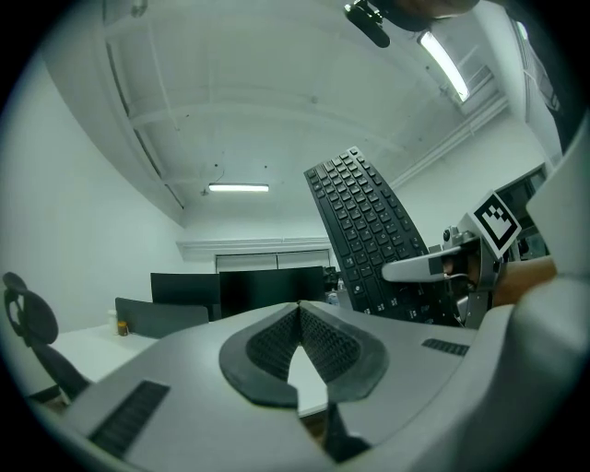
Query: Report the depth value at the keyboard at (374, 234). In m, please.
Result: Roughly 0.18 metres.
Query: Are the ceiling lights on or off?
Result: The ceiling lights are on.
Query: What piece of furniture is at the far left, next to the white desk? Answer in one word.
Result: Chair
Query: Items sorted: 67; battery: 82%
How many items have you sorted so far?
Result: 67 items
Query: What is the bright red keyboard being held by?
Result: The keyboard is black, not red; another gripper holds it.
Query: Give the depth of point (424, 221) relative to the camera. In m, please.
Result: Roughly 2.47 metres.
